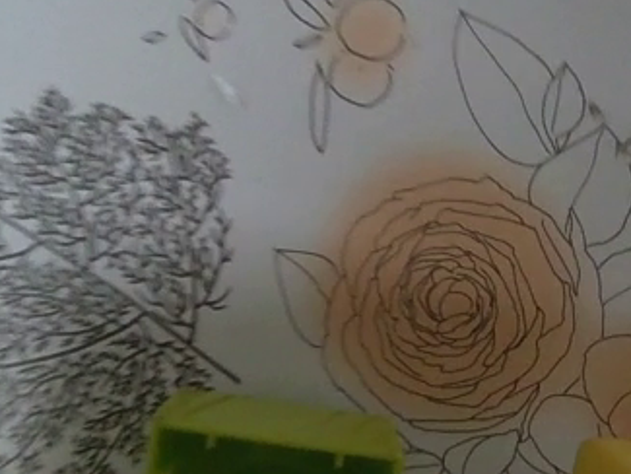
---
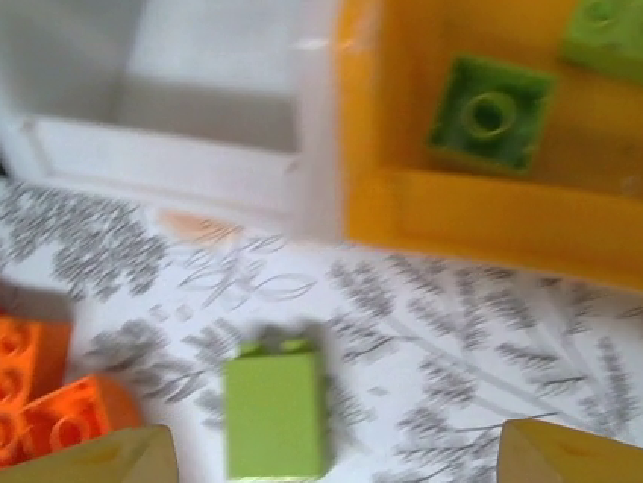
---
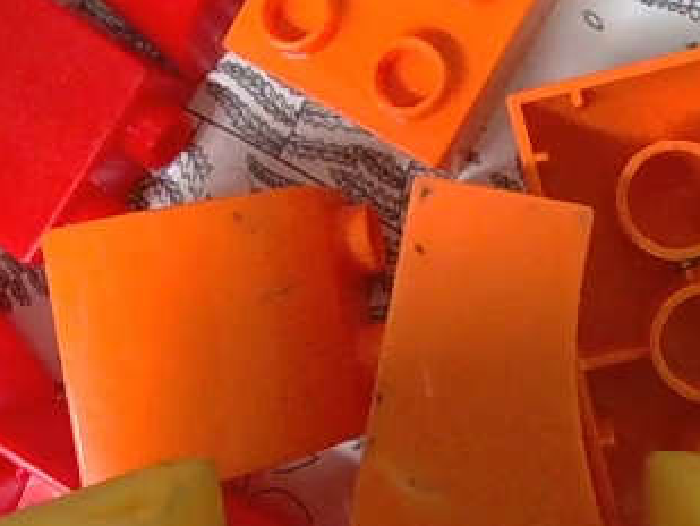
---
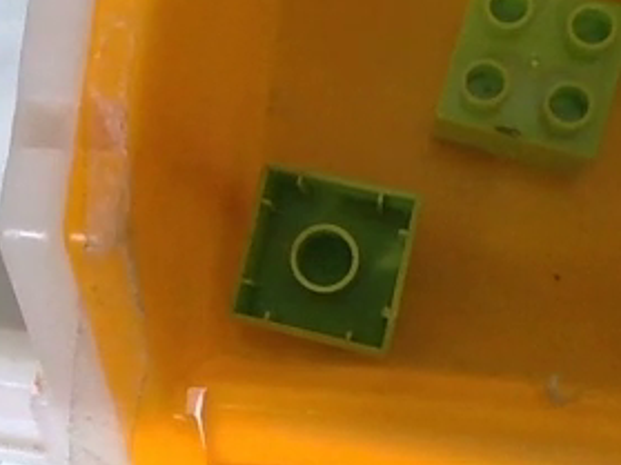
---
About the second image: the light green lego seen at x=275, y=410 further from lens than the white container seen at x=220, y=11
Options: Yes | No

No

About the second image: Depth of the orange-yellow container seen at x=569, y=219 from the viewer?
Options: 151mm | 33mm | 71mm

151mm

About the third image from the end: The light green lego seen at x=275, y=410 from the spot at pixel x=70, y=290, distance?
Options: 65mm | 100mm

100mm

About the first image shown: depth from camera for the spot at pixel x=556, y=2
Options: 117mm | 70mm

117mm

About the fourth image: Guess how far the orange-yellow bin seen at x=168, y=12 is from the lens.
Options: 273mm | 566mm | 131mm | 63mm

131mm

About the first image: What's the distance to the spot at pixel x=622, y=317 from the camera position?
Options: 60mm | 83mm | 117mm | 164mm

117mm

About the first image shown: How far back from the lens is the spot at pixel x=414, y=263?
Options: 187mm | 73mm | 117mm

117mm

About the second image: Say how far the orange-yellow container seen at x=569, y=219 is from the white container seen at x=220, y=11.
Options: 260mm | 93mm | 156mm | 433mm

156mm

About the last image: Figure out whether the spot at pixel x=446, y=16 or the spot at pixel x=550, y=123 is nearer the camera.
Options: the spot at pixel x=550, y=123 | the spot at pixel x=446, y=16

the spot at pixel x=550, y=123

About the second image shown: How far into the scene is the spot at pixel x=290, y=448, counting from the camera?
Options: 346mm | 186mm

186mm

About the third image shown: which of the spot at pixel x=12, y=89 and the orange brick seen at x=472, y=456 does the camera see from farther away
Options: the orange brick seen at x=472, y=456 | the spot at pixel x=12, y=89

the spot at pixel x=12, y=89

